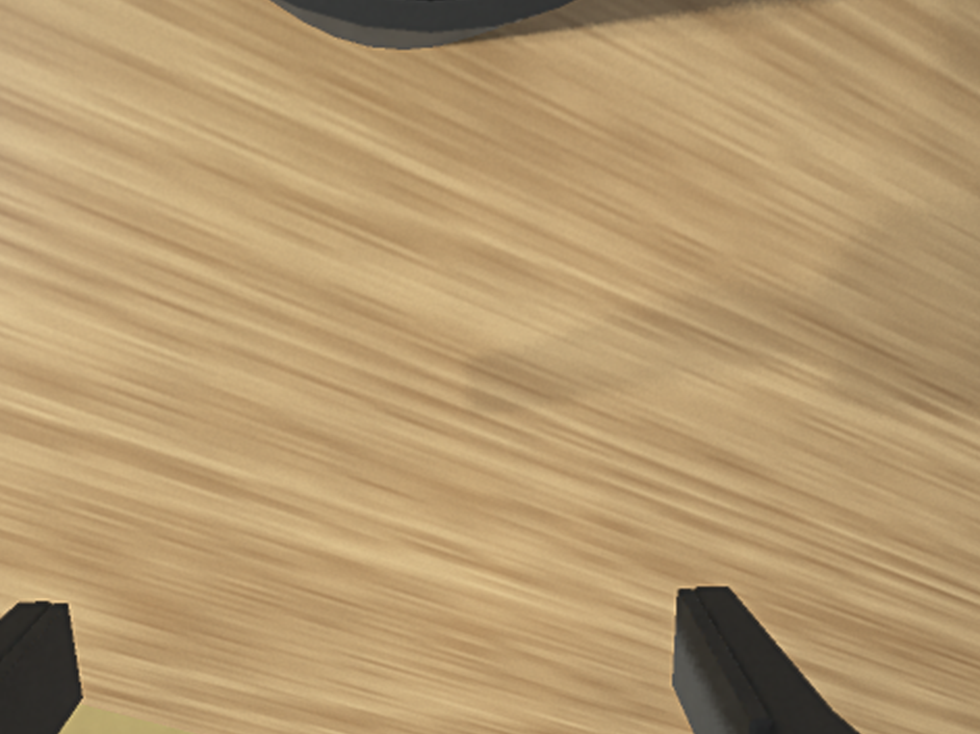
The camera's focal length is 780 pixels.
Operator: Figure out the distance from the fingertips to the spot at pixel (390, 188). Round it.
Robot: It measures 10 cm.
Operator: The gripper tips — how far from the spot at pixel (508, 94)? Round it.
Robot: Around 11 cm to the spot at pixel (508, 94).
